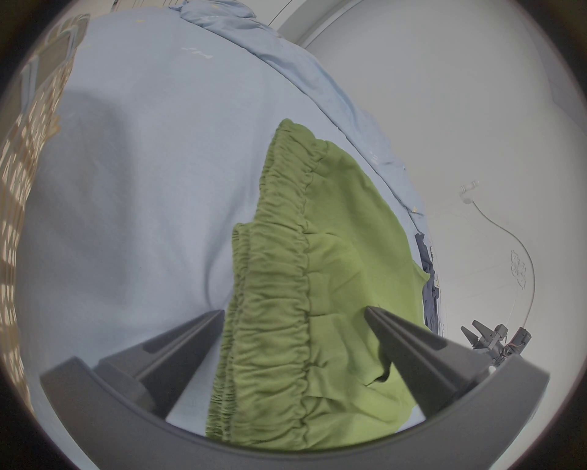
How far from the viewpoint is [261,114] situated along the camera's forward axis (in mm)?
153

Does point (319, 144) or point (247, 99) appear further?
point (247, 99)

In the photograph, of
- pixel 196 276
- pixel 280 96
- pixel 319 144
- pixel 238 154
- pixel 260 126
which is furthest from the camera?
pixel 280 96

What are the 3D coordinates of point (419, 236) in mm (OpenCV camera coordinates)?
(552, 9, 585)

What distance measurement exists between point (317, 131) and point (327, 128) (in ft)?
0.203

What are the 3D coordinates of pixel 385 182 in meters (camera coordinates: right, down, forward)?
(0.300, -0.173, 0.459)

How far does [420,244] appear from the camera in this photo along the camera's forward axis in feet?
1.846

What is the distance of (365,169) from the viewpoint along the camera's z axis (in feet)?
1.183

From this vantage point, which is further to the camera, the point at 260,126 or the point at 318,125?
the point at 318,125

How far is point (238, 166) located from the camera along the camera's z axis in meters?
0.110

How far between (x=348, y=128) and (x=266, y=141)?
0.338 metres

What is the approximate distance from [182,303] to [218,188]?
0.070 metres

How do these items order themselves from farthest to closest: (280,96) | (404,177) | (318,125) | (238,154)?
1. (404,177)
2. (318,125)
3. (280,96)
4. (238,154)

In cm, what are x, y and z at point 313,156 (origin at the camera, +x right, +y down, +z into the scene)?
(1.2, -4.9, 9.1)

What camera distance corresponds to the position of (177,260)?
0.067m

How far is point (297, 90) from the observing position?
278 mm

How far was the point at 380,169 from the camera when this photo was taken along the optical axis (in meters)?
0.427

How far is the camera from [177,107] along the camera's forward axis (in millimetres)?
87

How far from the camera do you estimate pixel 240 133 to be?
12.3 cm

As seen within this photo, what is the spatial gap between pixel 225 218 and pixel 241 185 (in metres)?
0.030

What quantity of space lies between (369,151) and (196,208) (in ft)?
1.565

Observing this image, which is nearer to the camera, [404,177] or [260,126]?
[260,126]

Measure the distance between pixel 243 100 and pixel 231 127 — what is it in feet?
0.212
